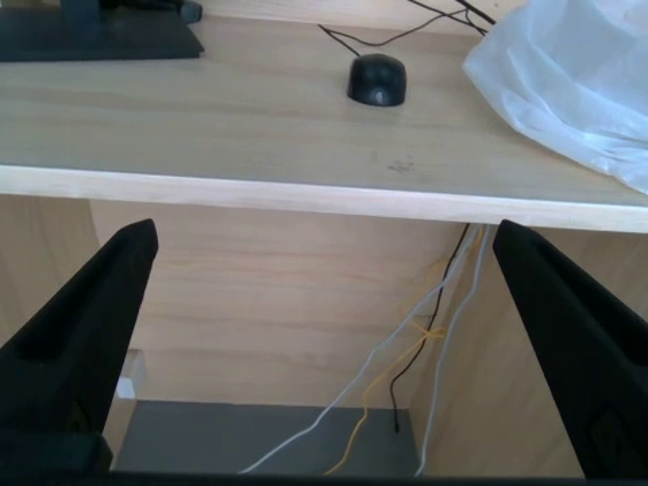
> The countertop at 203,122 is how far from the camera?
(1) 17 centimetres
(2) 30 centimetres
(2)
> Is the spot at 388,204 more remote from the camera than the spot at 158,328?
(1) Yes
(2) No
(2)
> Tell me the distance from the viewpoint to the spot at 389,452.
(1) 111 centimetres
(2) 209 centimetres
(1)
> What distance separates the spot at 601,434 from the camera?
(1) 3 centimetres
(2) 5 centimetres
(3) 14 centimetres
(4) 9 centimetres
(4)
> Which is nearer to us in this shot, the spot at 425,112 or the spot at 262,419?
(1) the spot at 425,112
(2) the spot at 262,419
(1)
